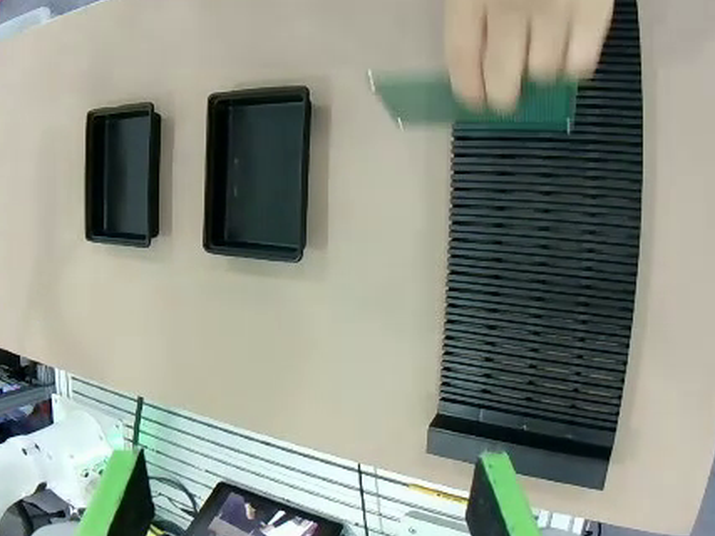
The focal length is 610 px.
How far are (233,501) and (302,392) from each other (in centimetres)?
34.3

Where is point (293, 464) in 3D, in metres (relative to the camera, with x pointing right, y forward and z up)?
(-0.094, 0.878, -0.300)

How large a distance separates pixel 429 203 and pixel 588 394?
24.1 cm

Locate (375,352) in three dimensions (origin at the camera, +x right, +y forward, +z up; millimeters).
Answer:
(20, 643, -91)

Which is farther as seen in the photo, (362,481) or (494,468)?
(362,481)

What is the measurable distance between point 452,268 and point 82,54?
0.66 metres

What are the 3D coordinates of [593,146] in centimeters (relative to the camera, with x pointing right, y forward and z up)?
(20.9, 49.7, 10.8)

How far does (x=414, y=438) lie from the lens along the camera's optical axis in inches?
24.79

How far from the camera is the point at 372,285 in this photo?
0.64 meters

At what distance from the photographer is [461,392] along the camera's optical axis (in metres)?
0.58

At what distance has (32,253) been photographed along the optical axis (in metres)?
0.93

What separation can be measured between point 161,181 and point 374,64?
0.33 meters

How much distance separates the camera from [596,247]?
0.51 m

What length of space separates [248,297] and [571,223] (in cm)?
38.8

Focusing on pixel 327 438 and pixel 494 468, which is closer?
pixel 494 468

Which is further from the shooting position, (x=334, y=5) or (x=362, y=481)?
(x=362, y=481)

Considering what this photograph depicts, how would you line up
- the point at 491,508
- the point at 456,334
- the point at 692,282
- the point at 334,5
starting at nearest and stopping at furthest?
the point at 491,508 → the point at 692,282 → the point at 456,334 → the point at 334,5

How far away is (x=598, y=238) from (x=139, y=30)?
0.65 m

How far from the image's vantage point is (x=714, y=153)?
462 millimetres

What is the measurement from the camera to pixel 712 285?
474 millimetres

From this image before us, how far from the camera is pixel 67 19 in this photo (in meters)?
0.83

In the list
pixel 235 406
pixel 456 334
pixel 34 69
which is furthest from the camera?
pixel 34 69

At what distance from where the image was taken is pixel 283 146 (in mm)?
668
